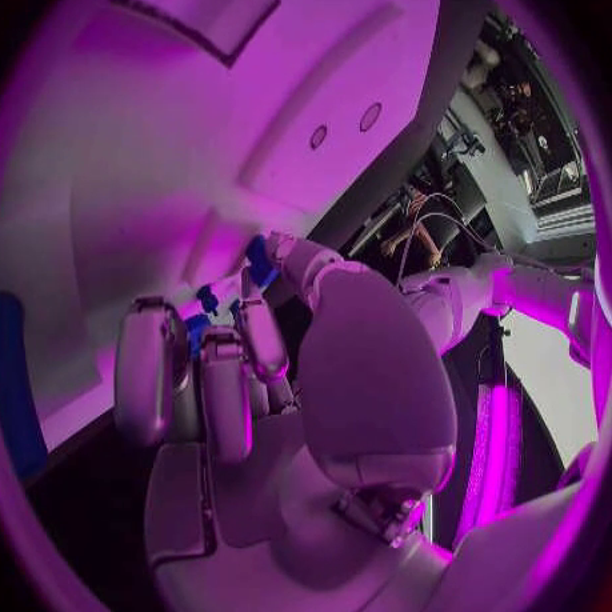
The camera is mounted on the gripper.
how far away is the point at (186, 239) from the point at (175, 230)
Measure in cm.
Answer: 1.1 cm
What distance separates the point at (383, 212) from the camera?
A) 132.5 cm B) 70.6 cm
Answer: A
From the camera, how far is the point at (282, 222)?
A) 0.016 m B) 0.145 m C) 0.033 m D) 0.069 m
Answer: B
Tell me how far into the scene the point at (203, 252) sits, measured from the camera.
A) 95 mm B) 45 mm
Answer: A
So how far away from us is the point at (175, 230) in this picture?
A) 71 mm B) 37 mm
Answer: A
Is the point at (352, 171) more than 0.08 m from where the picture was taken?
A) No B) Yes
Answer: B
